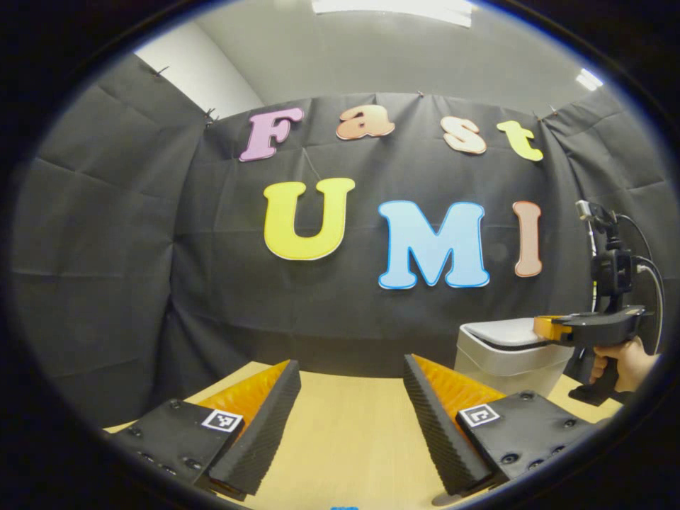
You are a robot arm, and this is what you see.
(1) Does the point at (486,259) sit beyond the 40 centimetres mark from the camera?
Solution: yes
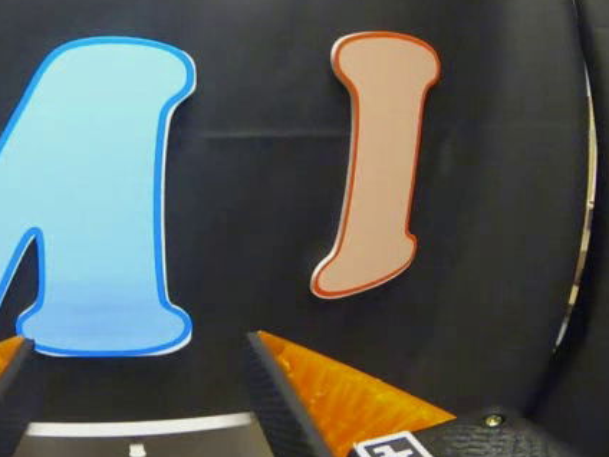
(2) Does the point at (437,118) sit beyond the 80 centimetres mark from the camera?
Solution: no
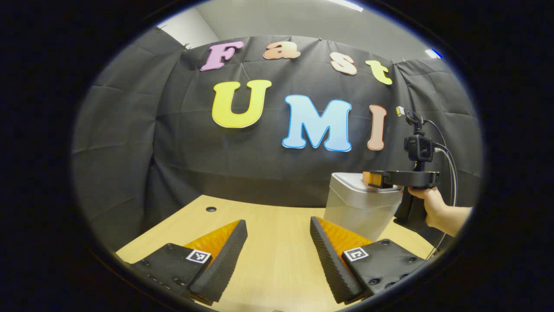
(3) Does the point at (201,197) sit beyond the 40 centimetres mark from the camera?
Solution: yes
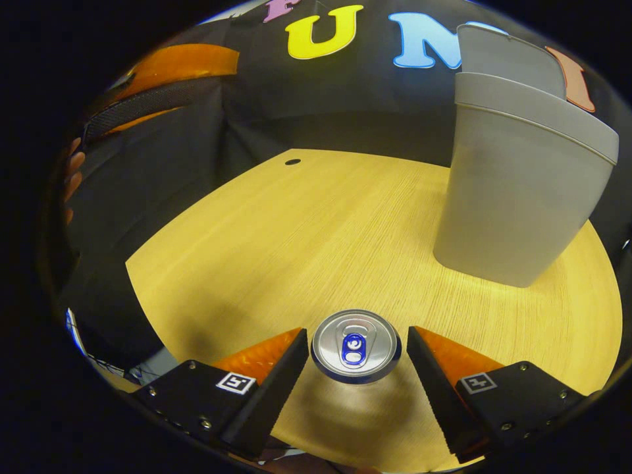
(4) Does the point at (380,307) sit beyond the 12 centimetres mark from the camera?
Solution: yes
